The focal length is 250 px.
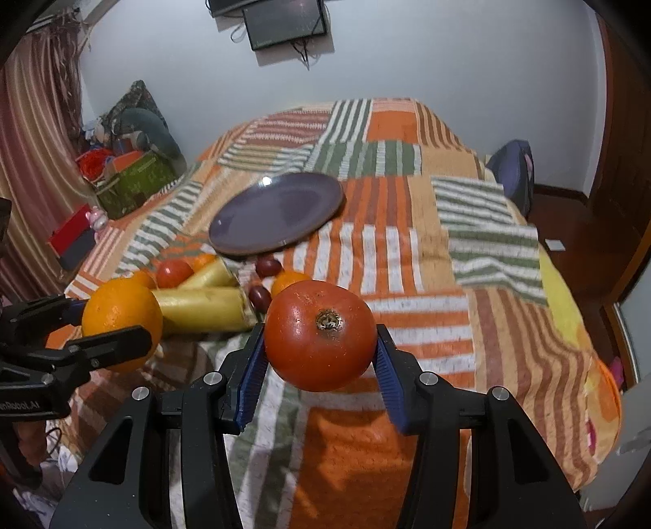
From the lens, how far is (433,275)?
0.21 meters

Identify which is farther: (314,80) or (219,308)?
(314,80)

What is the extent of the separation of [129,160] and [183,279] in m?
1.52

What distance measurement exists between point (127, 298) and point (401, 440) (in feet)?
0.62

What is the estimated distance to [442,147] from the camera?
0.43 meters

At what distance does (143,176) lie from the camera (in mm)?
1229

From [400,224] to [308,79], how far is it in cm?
124.0

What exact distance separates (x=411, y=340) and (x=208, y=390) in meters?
0.14

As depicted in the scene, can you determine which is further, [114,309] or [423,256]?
[423,256]

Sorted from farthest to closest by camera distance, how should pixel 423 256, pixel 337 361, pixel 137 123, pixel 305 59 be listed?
pixel 137 123 > pixel 305 59 > pixel 423 256 > pixel 337 361

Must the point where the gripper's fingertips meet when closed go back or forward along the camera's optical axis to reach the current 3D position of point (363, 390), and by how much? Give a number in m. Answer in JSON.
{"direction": "forward", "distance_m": 0.023}

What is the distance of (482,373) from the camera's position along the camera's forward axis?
13.3cm

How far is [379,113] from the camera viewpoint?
1.769 feet

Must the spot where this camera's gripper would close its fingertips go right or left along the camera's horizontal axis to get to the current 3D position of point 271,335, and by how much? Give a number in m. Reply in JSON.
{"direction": "left", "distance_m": 0.020}

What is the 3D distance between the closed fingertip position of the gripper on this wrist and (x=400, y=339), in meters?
0.07

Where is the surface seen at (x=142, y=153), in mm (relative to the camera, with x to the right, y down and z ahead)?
(-1142, -753, 1207)

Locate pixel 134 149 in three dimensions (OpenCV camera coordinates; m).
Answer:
(-1.184, -0.771, 1.161)

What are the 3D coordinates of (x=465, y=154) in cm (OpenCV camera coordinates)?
(29.9, -23.6, 41.0)

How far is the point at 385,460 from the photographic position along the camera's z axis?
123 mm

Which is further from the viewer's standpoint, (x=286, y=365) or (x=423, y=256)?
(x=423, y=256)

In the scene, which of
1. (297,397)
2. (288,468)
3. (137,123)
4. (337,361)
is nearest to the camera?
(337,361)

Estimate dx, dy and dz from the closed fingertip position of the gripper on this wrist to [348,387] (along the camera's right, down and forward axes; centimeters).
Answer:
(1.9, 4.2, 2.5)

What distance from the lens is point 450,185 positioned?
1.016 ft

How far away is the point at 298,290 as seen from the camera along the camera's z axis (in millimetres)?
105

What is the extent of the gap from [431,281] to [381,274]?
0.05 m

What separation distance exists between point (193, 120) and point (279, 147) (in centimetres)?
123.0

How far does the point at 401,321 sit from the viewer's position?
17.7 centimetres
